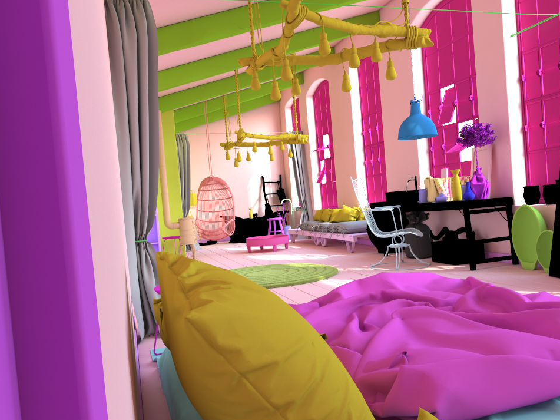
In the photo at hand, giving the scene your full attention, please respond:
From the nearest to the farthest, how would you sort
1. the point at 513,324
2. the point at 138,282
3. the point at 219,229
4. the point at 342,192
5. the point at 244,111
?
the point at 513,324 → the point at 138,282 → the point at 219,229 → the point at 342,192 → the point at 244,111

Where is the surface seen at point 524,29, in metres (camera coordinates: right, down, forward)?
(2.82, -2.07, 6.06)

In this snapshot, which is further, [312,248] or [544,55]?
[312,248]

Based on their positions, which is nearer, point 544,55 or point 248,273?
point 544,55

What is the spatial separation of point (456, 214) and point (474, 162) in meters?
0.87

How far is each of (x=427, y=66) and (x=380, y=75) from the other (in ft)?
3.81

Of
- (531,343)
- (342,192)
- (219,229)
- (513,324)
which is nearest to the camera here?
(531,343)

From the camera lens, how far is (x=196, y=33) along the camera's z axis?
20.2 ft

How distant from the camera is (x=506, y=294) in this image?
7.93 ft

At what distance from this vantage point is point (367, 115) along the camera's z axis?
1028 cm

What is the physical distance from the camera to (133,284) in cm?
404

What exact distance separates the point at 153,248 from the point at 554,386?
10.7 feet

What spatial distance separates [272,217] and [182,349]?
12.4 meters

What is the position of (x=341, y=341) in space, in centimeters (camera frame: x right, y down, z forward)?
(25, 54, 212)

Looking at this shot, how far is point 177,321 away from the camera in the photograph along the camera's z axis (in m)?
1.38

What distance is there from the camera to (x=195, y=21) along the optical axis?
6.15 metres

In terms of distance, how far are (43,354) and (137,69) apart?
4.48 meters

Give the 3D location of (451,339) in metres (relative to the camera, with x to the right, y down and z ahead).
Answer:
(0.68, 0.51, 2.06)

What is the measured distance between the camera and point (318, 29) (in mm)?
8753

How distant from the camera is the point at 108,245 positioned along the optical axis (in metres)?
0.63

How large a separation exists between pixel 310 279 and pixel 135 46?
10.6 ft

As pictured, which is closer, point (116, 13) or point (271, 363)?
point (271, 363)

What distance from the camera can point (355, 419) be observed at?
1.38m
